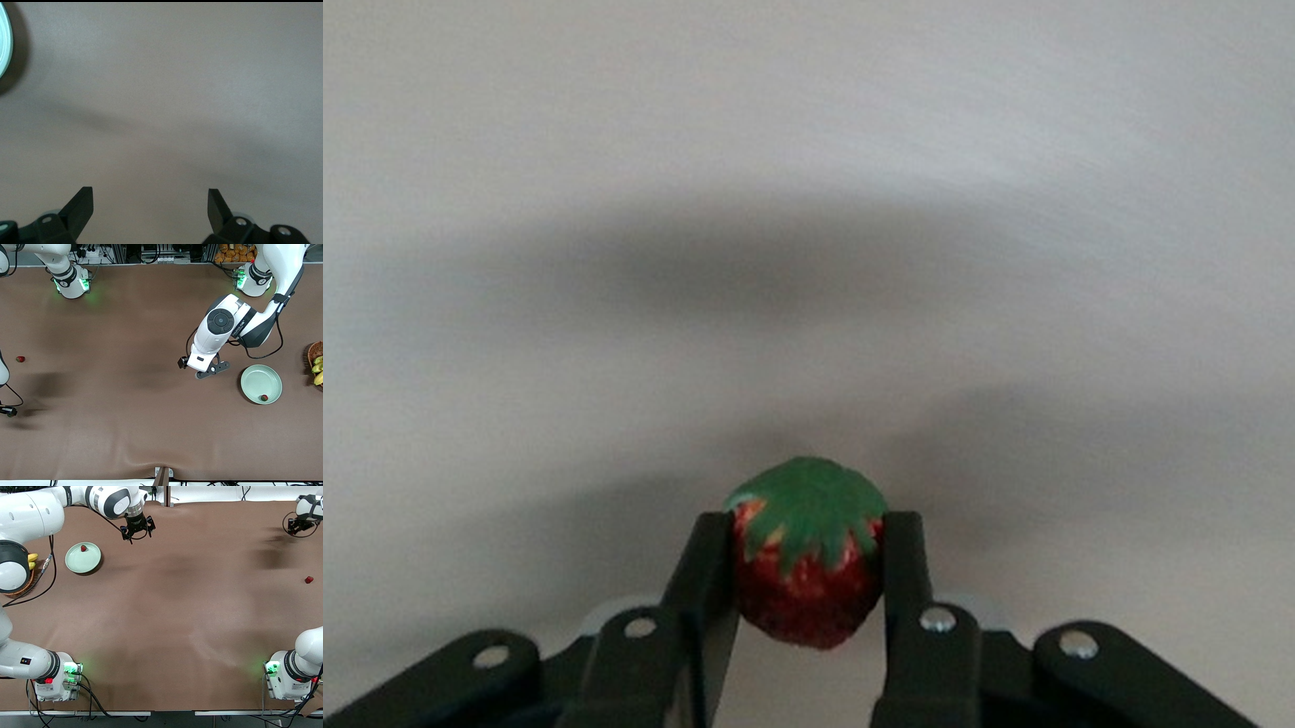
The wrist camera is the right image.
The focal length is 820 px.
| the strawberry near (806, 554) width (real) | 1.0in |
